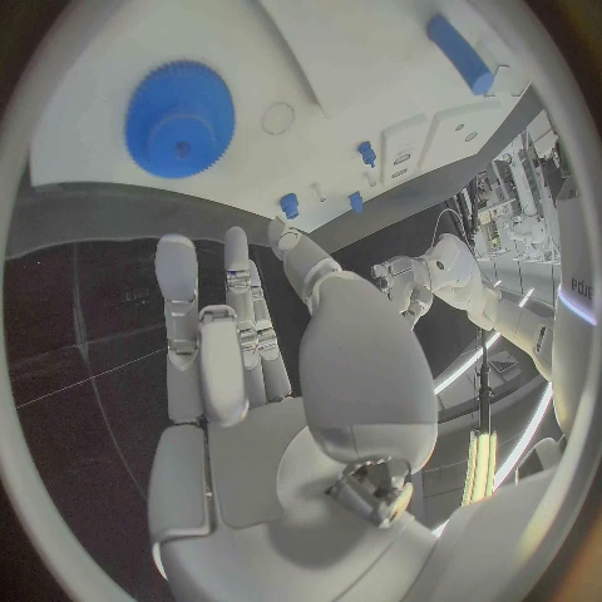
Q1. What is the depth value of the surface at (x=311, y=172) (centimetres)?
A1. 16.0 cm

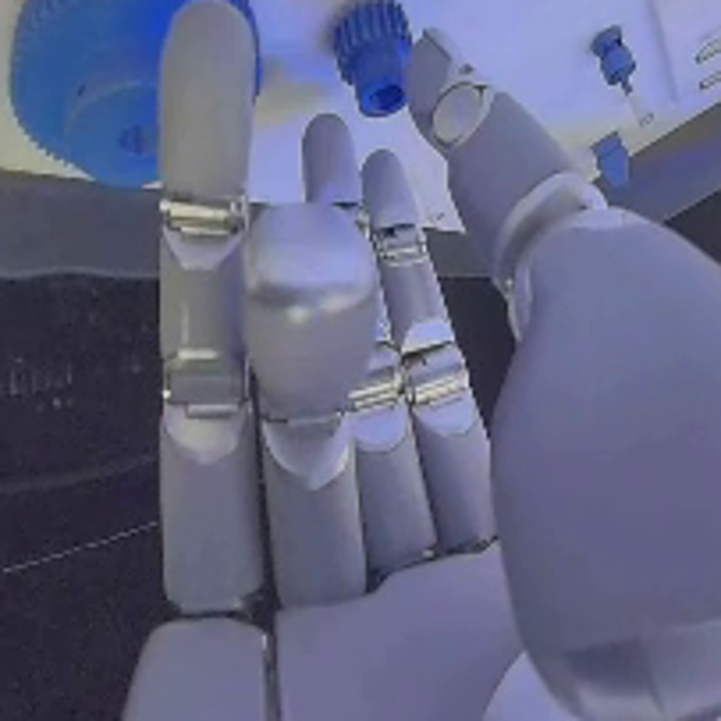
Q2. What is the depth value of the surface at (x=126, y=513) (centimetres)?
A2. 64.1 cm

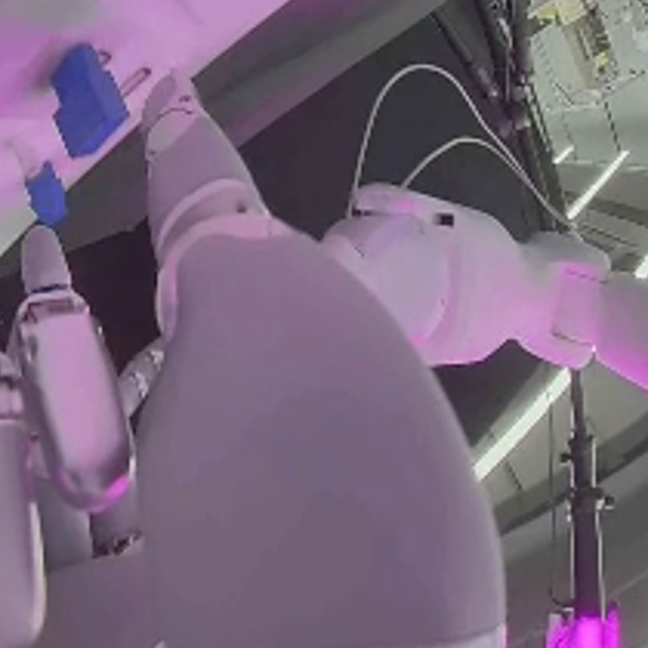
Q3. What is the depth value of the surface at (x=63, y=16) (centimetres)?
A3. 8.9 cm

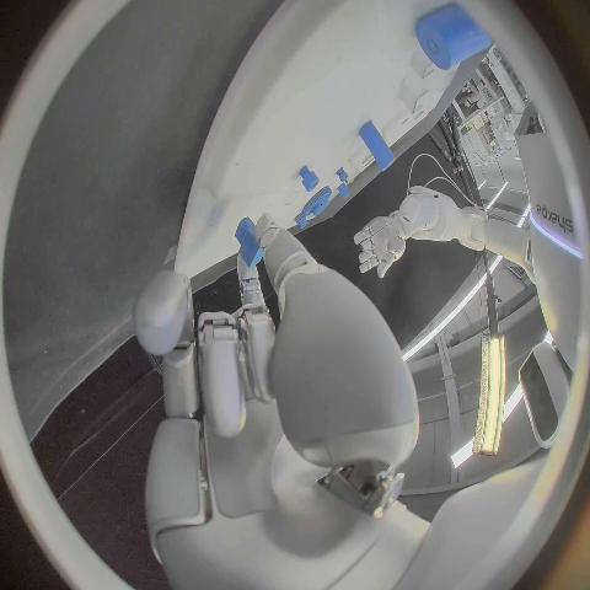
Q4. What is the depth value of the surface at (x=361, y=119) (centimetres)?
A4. 9.8 cm

